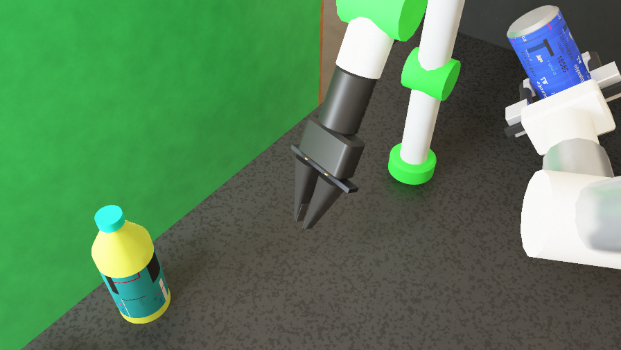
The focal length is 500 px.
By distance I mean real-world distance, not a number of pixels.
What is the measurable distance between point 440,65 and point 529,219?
0.392 m

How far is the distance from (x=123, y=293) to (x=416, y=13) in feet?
1.534

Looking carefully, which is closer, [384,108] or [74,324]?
[74,324]

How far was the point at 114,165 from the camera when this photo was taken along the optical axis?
3.566ft

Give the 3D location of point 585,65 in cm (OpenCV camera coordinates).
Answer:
(27.8, -11.0, 50.4)

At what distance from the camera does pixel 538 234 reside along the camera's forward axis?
336mm

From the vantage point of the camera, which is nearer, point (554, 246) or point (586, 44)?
point (554, 246)

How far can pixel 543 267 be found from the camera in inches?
29.07

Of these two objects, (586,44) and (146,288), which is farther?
(586,44)

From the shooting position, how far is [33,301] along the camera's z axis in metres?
1.070

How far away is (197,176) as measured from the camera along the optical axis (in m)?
1.342

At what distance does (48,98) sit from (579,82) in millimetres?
835

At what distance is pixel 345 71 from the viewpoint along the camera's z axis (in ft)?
1.581

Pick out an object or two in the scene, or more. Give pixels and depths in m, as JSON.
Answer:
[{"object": "bottle", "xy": [129, 267], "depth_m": 0.583}, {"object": "can", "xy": [547, 51], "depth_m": 0.498}]

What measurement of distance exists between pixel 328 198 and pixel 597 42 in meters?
0.829

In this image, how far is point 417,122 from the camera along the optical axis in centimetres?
77.8

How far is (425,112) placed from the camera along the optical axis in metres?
0.761

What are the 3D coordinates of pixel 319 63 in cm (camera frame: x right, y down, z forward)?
(2.8, -35.7, 160.3)
